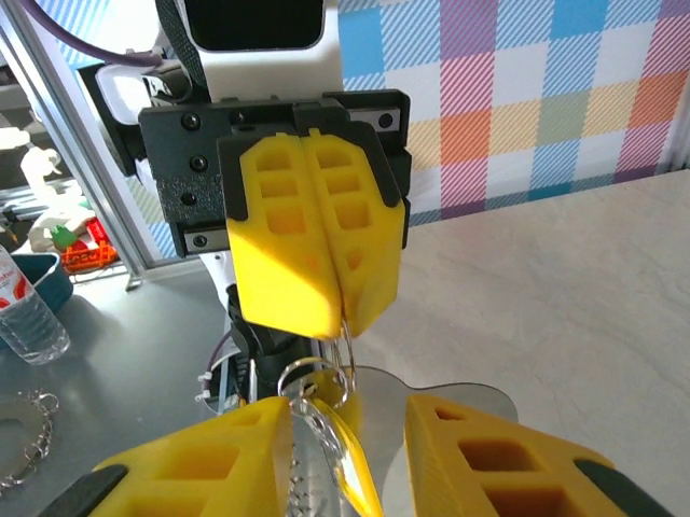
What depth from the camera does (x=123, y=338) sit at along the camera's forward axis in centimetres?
61.9

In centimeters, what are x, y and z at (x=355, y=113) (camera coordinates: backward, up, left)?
(-16.7, 5.8, -0.6)

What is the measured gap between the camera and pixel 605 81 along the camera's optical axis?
703 mm

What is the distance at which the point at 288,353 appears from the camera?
1.382 ft

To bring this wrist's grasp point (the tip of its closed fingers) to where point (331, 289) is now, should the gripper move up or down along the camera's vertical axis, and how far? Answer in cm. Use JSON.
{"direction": "up", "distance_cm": 2.8}

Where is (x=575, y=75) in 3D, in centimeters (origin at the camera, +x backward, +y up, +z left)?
(-68.9, 30.3, -38.6)

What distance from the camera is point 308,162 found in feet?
0.418

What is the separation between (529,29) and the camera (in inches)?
24.98

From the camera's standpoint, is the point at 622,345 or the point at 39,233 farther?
the point at 39,233

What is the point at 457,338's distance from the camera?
530mm

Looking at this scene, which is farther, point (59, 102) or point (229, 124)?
point (59, 102)

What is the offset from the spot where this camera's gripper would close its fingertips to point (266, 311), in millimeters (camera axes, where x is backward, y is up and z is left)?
(-25, 21, 22)

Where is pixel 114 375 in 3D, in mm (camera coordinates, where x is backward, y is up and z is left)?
(-563, -154, 301)

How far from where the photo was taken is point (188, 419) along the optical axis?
0.492 metres

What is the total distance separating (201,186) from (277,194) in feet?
0.159

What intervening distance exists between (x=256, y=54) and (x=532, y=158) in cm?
73.5

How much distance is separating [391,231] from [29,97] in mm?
653

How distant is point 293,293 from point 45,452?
53.9cm

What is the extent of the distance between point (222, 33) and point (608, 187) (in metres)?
0.805

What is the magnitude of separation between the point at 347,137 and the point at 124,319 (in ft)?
2.066

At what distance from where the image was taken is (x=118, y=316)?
0.663 meters

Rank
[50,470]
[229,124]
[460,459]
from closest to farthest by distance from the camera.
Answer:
[460,459]
[229,124]
[50,470]

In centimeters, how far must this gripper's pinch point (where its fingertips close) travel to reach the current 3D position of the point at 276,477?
2.1

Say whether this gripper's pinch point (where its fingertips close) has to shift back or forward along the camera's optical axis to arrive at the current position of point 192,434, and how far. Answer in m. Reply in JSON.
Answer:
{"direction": "back", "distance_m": 0.019}

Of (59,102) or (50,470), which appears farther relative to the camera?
(59,102)

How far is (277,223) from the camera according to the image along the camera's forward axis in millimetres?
116

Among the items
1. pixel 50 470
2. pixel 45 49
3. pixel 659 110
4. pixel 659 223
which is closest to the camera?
pixel 50 470
